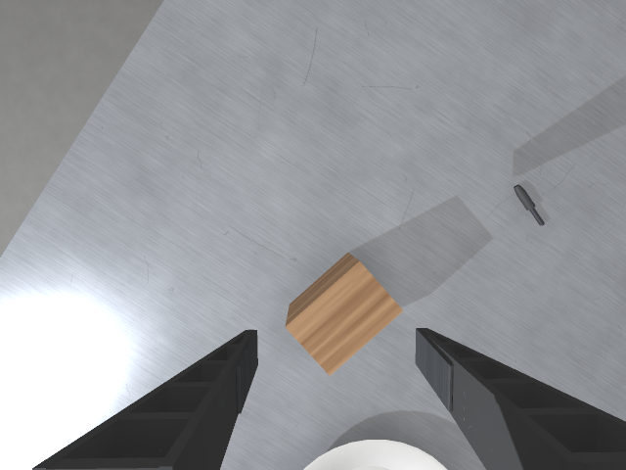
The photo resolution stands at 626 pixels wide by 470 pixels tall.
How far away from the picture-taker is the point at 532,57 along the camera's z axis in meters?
0.27

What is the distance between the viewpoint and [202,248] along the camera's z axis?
0.886ft

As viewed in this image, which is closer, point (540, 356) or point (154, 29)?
point (154, 29)

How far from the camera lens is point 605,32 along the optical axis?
270 mm

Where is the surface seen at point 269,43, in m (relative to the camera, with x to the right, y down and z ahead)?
(-0.036, -0.158, 0.263)

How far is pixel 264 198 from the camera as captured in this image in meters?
0.27

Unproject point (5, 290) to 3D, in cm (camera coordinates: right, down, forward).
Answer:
(-25.9, 4.7, 26.8)

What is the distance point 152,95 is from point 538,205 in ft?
1.12

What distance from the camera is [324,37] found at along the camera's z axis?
26.4 centimetres

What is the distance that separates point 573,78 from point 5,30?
1625 millimetres

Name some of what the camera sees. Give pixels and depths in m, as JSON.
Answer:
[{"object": "plug", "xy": [527, 203], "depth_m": 0.268}, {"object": "block", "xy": [340, 313], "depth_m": 0.216}]

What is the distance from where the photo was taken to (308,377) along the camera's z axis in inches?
10.93

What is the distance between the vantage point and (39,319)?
0.884 ft

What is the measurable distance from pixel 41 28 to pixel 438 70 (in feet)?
4.75

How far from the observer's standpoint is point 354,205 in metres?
0.27

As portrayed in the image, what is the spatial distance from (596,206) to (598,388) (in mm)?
163
